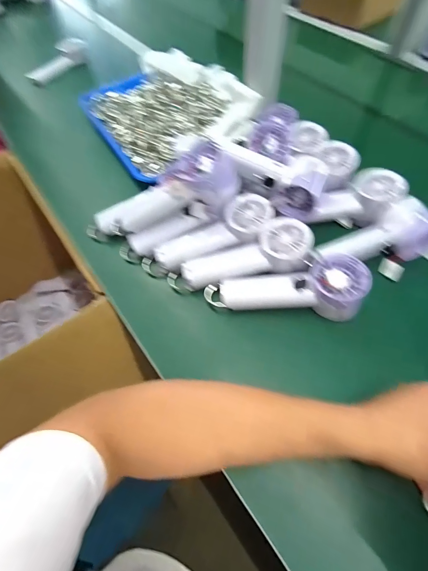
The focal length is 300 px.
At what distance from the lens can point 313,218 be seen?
45.4cm

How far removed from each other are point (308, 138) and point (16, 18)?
4.334 feet

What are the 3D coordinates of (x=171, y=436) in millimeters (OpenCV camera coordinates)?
(-40, 140, 283)

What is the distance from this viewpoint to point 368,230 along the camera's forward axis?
415mm

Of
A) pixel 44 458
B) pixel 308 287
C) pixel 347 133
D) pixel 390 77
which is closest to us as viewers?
pixel 44 458

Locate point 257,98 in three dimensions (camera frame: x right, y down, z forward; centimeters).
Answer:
(7.7, -33.0, 53.7)

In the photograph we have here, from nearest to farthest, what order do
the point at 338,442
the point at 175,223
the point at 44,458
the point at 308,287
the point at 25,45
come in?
1. the point at 44,458
2. the point at 338,442
3. the point at 308,287
4. the point at 175,223
5. the point at 25,45

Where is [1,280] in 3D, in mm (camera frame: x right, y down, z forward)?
(-827, -18, 1181)

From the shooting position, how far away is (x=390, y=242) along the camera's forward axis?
1.344ft

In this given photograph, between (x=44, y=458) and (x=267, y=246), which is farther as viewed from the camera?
(x=267, y=246)

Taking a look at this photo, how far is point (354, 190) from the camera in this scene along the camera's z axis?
0.443 meters

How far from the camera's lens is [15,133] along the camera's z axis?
2.406 feet

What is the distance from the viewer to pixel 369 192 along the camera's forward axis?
1.431 feet

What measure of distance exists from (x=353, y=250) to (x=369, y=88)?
663 millimetres

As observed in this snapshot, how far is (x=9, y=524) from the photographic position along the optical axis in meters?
0.192

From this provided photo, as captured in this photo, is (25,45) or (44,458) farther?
(25,45)

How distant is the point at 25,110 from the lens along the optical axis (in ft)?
2.421

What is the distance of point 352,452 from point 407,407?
64 mm

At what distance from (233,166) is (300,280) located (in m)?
0.179

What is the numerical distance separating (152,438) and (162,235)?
0.276 m

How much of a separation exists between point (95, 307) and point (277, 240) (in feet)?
0.873

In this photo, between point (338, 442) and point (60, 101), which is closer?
point (338, 442)

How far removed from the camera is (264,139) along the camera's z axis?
45.3 centimetres
